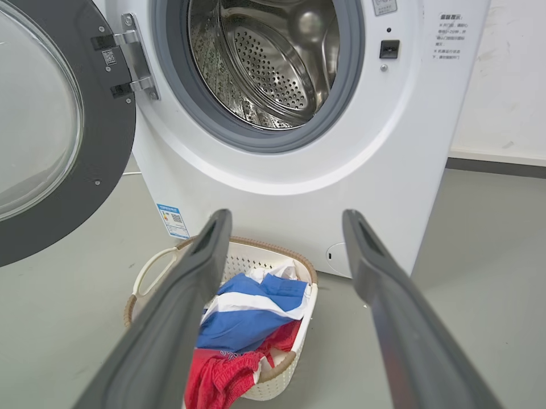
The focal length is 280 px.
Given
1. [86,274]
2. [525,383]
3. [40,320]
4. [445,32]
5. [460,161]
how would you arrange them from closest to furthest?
[445,32] → [525,383] → [40,320] → [86,274] → [460,161]

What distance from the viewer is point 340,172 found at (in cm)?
47.0

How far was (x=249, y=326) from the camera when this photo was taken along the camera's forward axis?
0.474 meters

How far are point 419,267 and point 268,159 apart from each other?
447 mm

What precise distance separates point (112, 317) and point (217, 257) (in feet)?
2.253

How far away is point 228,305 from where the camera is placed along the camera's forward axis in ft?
1.604

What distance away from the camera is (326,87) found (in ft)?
2.514

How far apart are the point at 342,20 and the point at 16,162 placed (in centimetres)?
51.6

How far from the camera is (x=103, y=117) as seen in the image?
477mm

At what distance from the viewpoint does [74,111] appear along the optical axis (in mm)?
443

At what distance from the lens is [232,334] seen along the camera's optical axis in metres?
0.472

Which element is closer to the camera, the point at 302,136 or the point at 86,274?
the point at 302,136

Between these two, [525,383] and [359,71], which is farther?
[525,383]

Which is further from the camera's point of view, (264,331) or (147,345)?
(264,331)

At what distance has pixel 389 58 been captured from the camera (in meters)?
0.353

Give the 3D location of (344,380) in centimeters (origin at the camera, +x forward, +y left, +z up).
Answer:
(49.1, -12.7, -31.2)

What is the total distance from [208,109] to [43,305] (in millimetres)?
627

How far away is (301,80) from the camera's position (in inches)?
30.72

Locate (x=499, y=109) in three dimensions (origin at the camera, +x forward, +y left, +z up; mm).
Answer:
(814, -686, 288)

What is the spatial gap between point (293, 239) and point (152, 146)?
1.162 ft

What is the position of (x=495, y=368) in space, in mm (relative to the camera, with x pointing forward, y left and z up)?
(470, -391, -291)

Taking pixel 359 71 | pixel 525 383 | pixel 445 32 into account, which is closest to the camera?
pixel 445 32

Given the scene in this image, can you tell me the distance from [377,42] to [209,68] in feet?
1.654
